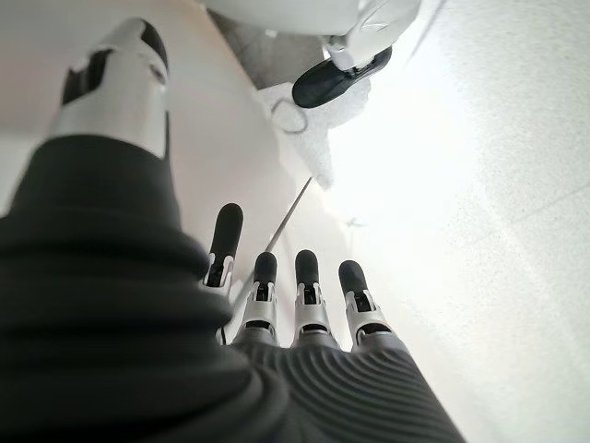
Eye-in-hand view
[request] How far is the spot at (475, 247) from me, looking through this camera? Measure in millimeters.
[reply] Around 564mm.
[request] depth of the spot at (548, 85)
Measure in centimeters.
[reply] 45.8cm or so.
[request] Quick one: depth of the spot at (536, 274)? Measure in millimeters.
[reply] The camera is 538mm from the spot at (536, 274).
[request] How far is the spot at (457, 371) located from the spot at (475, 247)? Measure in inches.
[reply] ~12.0in
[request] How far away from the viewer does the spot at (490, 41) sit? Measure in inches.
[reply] Maybe 18.5in.
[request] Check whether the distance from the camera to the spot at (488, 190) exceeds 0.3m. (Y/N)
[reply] Y
